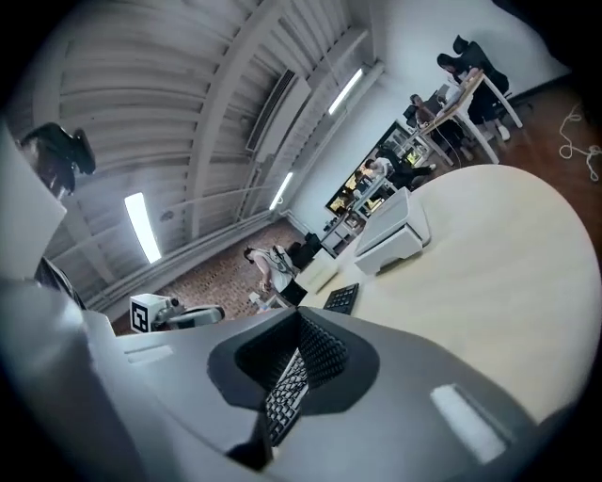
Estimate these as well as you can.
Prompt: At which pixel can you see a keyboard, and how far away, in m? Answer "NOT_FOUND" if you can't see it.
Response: column 340, row 298, 0.39m

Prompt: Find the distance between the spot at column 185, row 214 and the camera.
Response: 2.13m

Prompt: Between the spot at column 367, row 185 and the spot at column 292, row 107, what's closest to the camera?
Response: the spot at column 292, row 107

